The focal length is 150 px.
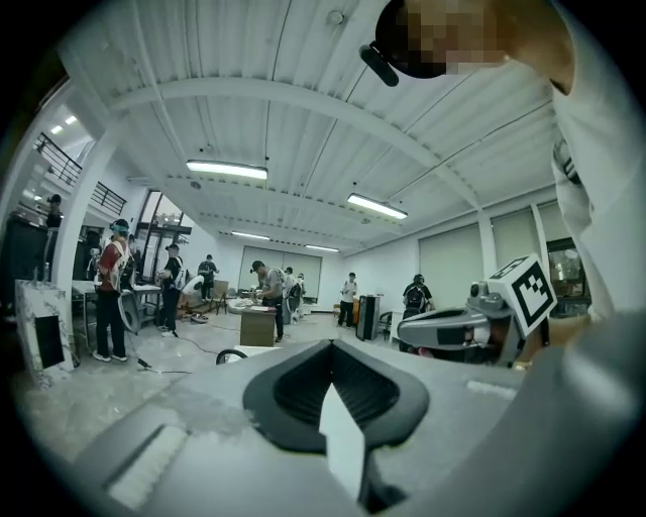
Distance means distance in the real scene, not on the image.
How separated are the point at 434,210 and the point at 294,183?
106.18 inches

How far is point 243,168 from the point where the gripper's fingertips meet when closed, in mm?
2199

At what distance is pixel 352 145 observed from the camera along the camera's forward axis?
1.561 meters

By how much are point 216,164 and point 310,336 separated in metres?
3.639

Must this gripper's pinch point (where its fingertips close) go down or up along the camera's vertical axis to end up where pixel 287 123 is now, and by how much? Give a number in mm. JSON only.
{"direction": "up", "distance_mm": 1564}

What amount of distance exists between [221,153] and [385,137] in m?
2.143

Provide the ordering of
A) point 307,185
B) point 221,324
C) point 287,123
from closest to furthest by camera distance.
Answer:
point 287,123 < point 307,185 < point 221,324

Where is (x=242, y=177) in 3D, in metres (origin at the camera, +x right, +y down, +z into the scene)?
(-1.438, -1.446, 2.196)

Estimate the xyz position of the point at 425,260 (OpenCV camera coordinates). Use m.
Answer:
(2.258, -0.047, 3.152)

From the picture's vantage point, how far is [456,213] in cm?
222.0

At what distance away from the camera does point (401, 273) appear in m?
3.641

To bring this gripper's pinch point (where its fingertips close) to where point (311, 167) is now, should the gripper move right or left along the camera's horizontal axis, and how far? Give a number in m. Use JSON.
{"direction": "left", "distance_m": 0.238}

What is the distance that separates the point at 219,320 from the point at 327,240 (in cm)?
384.0

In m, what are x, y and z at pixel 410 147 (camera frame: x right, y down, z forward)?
(0.898, -1.240, 1.299)

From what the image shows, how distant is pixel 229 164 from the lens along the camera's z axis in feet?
5.019

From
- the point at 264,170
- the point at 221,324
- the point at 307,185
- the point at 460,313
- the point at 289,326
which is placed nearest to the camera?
the point at 460,313

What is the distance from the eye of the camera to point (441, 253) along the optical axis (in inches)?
110.12

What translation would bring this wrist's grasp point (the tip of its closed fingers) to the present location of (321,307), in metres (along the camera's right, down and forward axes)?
(-0.226, 1.644, 5.414)

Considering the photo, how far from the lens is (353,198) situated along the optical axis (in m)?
2.139

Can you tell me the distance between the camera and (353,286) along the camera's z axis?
426.2 centimetres

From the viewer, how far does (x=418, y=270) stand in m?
3.217

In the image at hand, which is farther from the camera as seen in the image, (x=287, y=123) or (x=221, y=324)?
(x=221, y=324)

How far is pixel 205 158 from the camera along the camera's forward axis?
65.12 inches

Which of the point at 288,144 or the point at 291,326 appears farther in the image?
the point at 291,326

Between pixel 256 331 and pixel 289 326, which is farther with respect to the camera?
pixel 289 326

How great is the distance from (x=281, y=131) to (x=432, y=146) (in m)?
1.782

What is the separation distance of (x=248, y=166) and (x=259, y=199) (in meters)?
1.155
